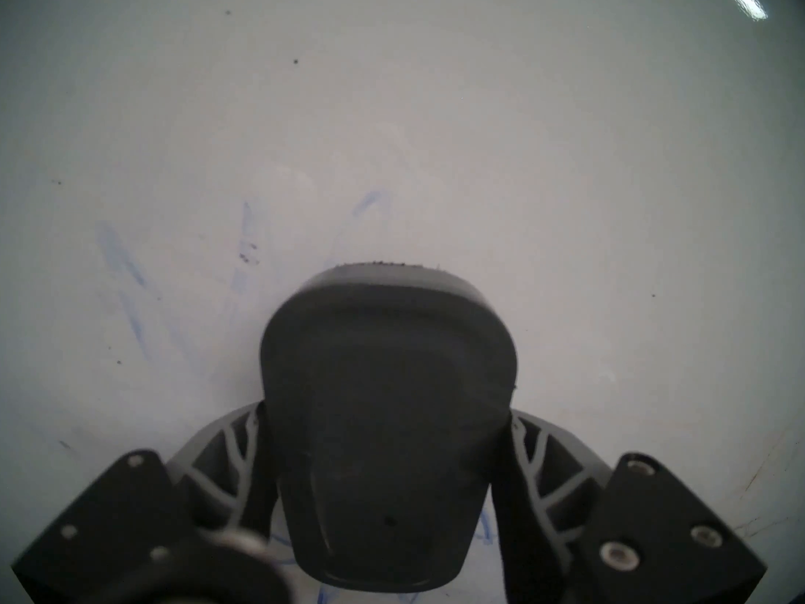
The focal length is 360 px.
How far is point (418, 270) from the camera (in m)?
0.10
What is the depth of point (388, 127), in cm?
8.8
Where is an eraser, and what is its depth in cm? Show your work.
Position in the image: (383, 428)
Edge pixels: (267, 428), (506, 428)
Span in pixels = 506 - 267 = 239 px
Actual span ≈ 6.3 cm
Distance from the camera = focal length · actual span / span in pixels = 360 · 6.3 / 239 = 9.5 cm
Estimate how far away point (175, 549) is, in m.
0.05
